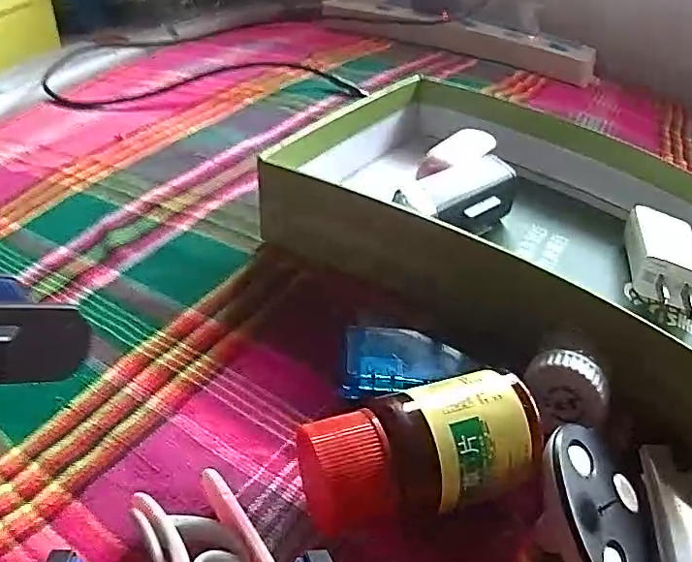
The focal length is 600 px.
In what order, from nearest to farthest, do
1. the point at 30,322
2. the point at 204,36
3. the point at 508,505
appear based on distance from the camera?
the point at 30,322, the point at 508,505, the point at 204,36

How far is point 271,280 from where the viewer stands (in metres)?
0.22

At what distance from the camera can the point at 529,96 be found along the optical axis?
0.42 m

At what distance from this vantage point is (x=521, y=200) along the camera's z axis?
11.00 inches

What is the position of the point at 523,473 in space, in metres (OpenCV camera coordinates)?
(0.044, 0.043, 0.134)

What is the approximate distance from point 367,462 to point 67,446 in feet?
0.29

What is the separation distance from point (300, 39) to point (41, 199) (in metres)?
0.33

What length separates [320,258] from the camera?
0.22 meters

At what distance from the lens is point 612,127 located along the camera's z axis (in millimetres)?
398

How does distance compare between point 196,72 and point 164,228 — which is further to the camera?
point 196,72

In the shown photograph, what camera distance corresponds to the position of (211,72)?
0.42m

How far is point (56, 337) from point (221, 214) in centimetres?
13.6

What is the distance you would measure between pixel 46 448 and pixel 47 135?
0.845 ft

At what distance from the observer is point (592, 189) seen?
0.29 meters

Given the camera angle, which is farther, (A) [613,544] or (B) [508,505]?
(B) [508,505]

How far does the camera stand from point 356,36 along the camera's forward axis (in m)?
0.53

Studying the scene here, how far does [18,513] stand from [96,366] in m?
0.06

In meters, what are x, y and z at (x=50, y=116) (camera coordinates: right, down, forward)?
(-0.191, -0.122, 0.365)

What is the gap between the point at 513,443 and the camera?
132 millimetres

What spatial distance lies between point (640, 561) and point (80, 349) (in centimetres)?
15.1

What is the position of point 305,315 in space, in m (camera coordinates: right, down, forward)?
(-0.014, 0.012, 0.203)

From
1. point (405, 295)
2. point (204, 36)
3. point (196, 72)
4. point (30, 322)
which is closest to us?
point (30, 322)

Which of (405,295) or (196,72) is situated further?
(196,72)
